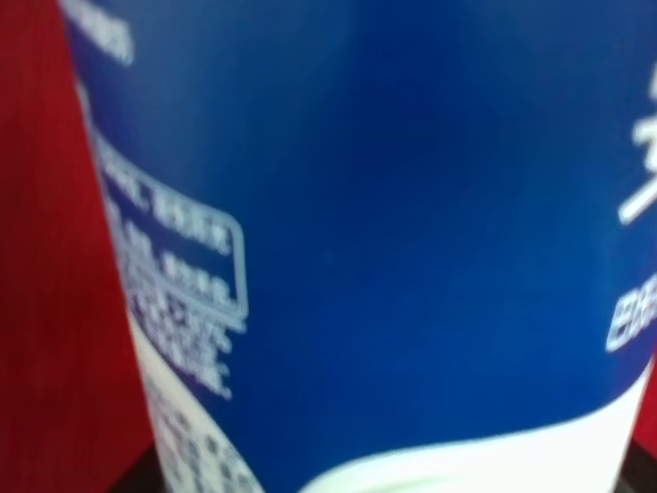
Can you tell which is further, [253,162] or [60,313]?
[60,313]

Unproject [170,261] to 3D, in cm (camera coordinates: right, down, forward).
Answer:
(-1.2, 0.1, 6.3)

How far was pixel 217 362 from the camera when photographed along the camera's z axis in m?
0.065

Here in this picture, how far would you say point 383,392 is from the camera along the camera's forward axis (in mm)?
62

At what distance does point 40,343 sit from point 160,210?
15.5cm

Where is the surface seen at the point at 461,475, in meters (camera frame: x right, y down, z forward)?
(0.011, 0.019, 0.065)

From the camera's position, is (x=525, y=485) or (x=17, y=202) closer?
(x=525, y=485)

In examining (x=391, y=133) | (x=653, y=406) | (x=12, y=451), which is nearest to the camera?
(x=391, y=133)

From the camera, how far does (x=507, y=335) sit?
6.1 centimetres

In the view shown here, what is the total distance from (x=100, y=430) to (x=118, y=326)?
1.03 inches

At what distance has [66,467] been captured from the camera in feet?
0.667

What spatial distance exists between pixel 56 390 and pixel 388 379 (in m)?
0.161

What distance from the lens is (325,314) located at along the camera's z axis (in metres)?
0.059

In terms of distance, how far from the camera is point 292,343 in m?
0.061

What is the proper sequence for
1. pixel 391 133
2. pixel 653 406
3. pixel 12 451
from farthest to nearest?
pixel 653 406 → pixel 12 451 → pixel 391 133

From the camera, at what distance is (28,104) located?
0.667ft

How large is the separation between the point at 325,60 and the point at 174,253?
0.021 meters

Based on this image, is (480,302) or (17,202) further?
(17,202)

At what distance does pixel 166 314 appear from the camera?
0.067 meters

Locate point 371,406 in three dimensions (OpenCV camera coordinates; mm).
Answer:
(3, 12, 62)

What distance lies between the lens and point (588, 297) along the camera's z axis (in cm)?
6.1

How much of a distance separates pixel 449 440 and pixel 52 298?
0.523 ft

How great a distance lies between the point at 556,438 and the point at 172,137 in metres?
0.040
